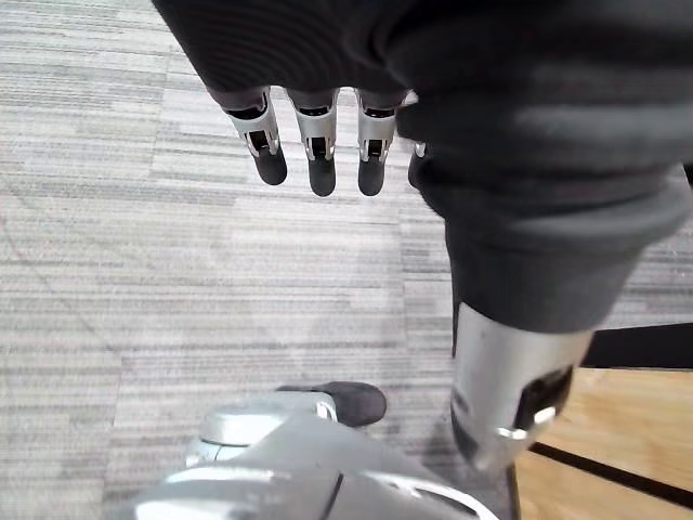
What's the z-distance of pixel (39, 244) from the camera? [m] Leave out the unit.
0.526
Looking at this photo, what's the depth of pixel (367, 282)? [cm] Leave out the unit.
59.4
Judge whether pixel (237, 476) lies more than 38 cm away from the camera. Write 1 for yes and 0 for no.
0
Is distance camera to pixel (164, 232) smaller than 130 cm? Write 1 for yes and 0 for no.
1
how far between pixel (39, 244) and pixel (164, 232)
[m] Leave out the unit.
0.186
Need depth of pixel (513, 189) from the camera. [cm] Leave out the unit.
5.4
